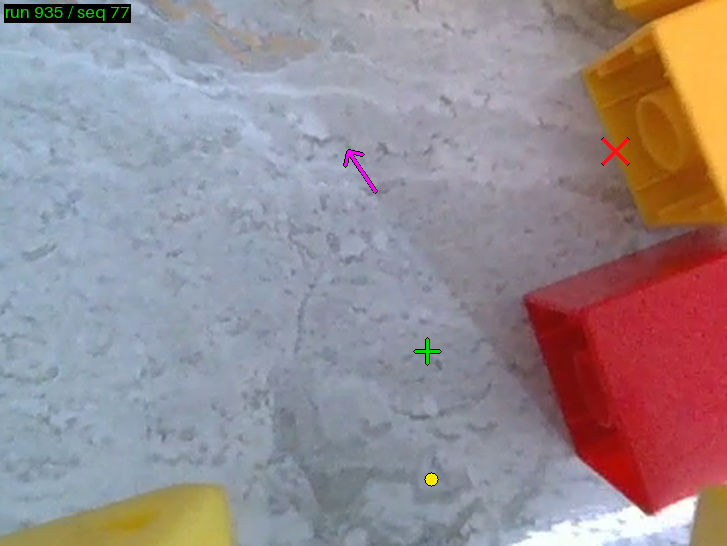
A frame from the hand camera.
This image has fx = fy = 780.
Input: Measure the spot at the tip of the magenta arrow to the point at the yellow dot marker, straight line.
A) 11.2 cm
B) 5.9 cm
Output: B)
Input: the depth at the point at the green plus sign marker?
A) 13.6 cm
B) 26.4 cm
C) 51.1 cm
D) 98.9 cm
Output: A)
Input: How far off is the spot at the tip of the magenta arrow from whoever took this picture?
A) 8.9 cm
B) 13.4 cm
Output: B)
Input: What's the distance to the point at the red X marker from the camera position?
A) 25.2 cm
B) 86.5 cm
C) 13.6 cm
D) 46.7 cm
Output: C)
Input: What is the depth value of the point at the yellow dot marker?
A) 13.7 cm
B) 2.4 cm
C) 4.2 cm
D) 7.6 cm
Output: A)
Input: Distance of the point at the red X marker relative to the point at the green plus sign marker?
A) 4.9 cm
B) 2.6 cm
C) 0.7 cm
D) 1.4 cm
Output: A)
